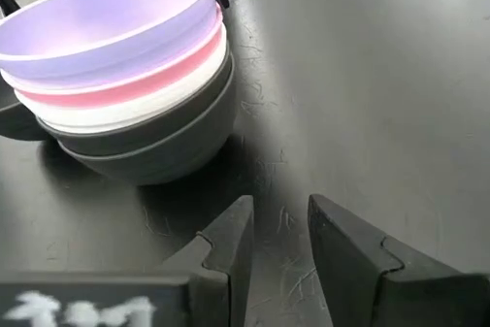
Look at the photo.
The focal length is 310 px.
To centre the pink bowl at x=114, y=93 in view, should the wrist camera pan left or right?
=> Left
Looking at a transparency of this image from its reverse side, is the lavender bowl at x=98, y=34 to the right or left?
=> Right
